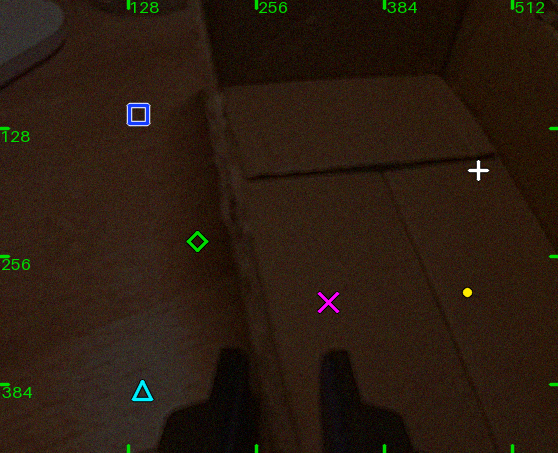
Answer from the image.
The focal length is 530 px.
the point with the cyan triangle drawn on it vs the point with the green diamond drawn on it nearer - The point with the cyan triangle drawn on it
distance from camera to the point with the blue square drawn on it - 0.198 metres
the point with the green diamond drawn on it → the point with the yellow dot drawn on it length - 0.085 metres
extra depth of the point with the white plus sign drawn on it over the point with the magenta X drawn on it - 0.041 metres
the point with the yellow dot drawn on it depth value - 0.157 metres
